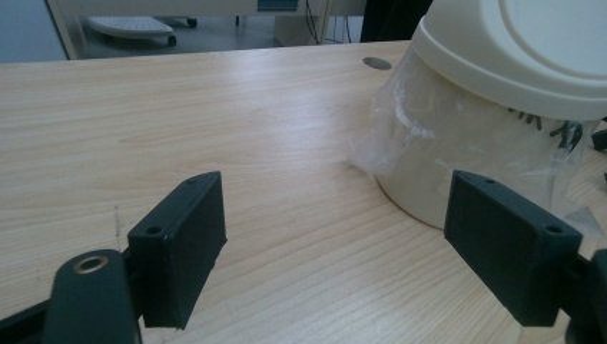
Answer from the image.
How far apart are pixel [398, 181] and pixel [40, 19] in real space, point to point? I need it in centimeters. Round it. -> Roughly 137 cm.
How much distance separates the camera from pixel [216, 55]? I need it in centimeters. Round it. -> Pixel [216, 55] sits about 44 cm away.
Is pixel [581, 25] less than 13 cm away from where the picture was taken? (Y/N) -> N
